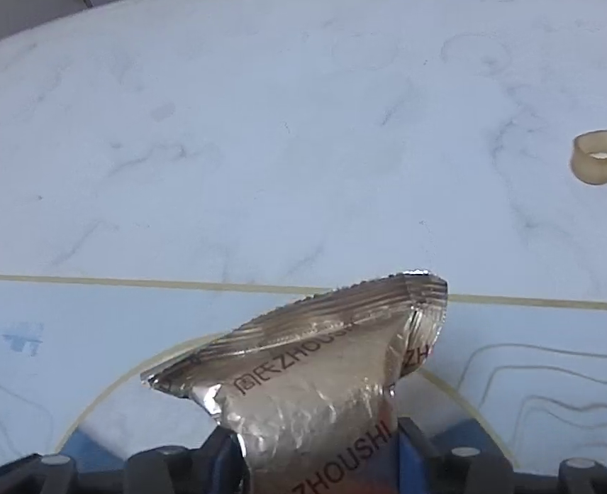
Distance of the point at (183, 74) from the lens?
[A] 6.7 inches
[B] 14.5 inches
[B] 14.5 inches

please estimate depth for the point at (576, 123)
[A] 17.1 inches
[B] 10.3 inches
[B] 10.3 inches

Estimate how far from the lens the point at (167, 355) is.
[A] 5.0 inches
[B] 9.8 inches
[B] 9.8 inches

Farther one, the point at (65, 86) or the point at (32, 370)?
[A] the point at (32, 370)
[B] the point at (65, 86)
[B] the point at (65, 86)

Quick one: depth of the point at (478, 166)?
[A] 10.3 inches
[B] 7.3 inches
[A] 10.3 inches

